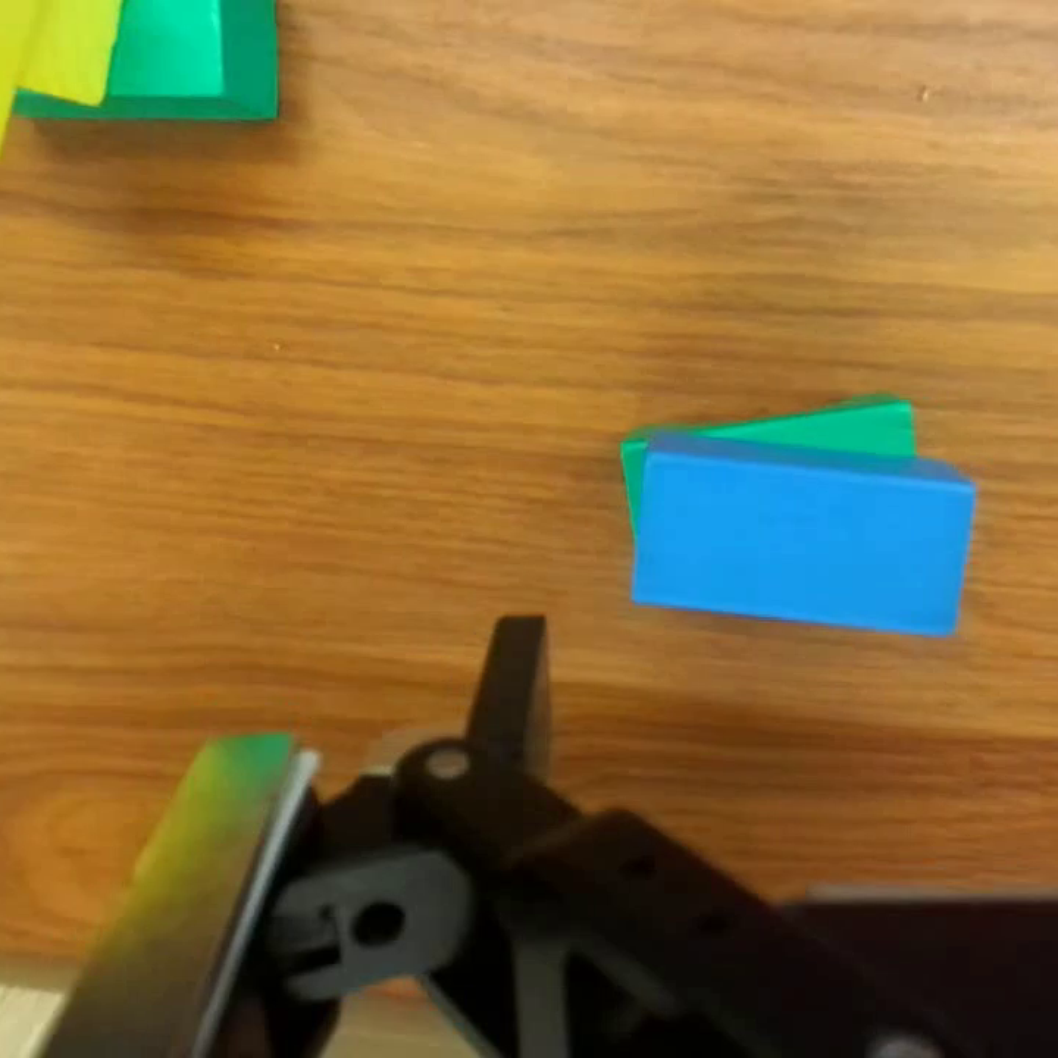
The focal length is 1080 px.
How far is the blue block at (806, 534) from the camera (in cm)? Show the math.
True span ≈ 6.2 cm
Endpoints: (640, 517), (966, 551)
Span in the image = √((966 - 640)² + (551 - 517)²) = 328 px
Depth = focal length × true span / span in the image = 1080 × 6.2 / 328 = 20.4 cm
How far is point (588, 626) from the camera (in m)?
0.26
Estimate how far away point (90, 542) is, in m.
0.27
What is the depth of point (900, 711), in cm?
26.1
